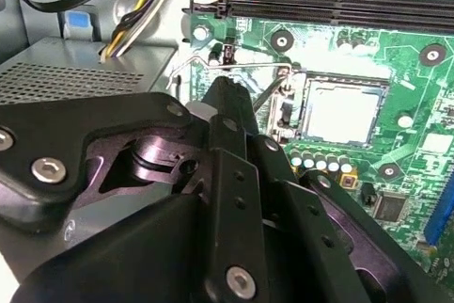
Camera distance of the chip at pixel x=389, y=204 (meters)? 0.238 meters
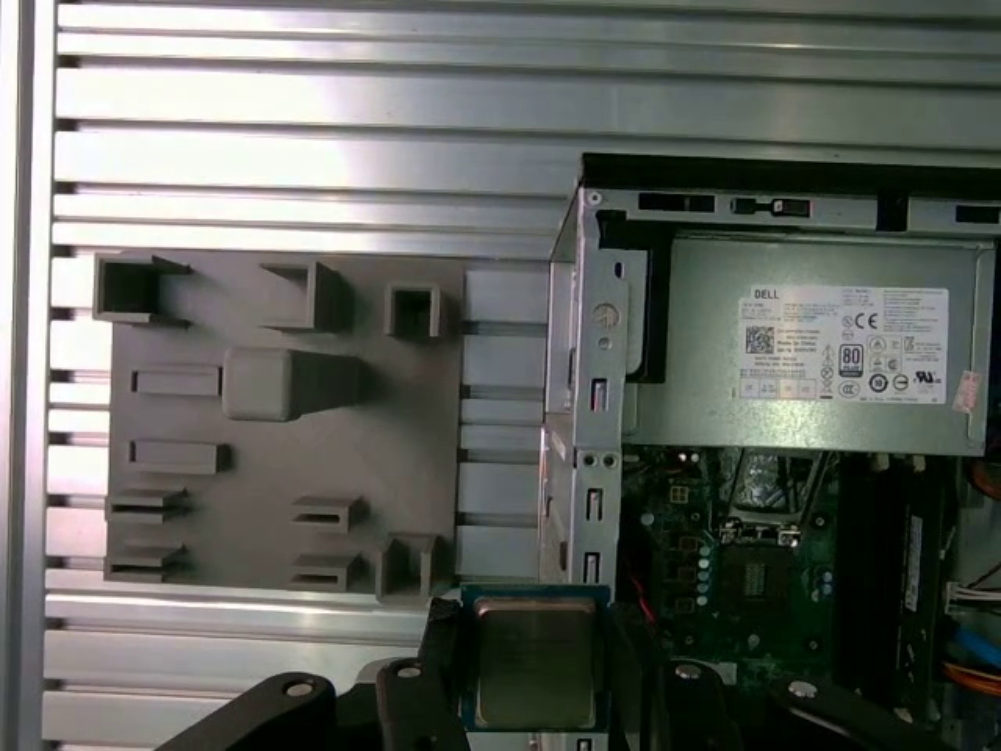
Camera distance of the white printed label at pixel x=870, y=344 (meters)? 0.226 meters
